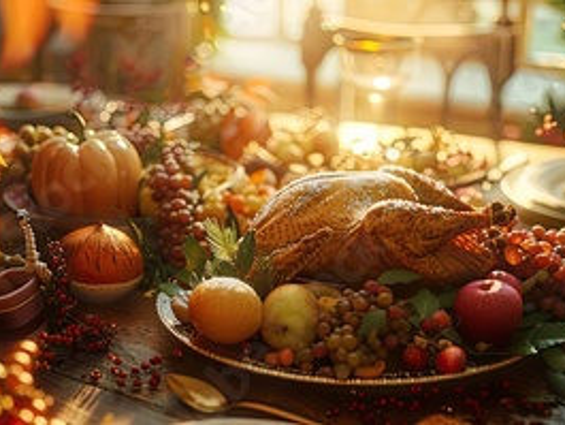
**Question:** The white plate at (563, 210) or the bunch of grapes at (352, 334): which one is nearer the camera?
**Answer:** the bunch of grapes

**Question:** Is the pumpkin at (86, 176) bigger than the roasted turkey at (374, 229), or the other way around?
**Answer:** the roasted turkey

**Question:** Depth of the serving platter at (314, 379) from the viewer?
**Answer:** approximately 1.68m

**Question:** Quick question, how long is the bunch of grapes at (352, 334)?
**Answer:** approximately 0.16m

